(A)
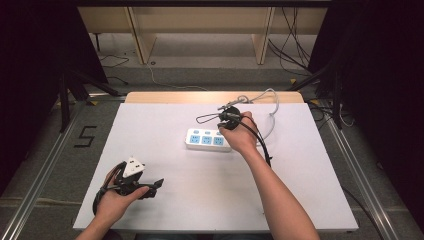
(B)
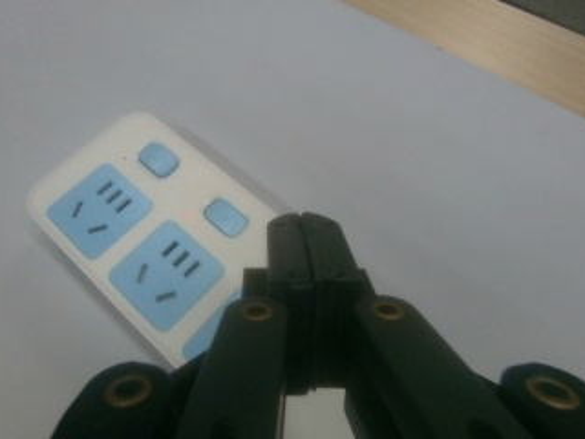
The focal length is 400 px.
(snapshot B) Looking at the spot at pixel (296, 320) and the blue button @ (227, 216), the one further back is the blue button @ (227, 216).
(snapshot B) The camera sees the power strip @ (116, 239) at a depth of 157 millimeters.
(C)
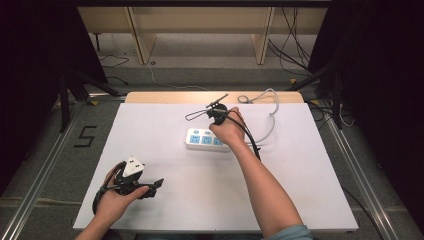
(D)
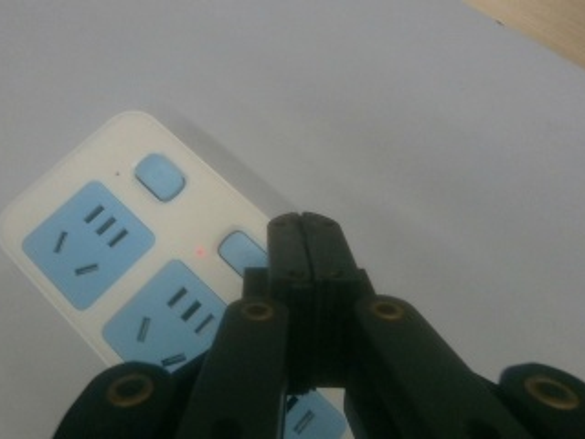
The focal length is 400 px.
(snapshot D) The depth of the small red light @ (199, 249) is 134 millimeters.
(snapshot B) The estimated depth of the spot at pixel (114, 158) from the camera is 173 millimeters.
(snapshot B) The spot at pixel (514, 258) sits 199 millimeters from the camera.
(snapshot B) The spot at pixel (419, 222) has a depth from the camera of 204 millimeters.
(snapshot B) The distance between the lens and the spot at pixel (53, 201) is 162 millimeters.
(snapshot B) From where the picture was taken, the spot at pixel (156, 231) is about 160 millimeters away.
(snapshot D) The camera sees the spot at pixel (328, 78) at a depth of 194 millimeters.
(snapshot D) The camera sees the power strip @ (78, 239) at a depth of 131 millimeters.
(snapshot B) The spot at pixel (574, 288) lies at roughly 195 millimeters from the camera.
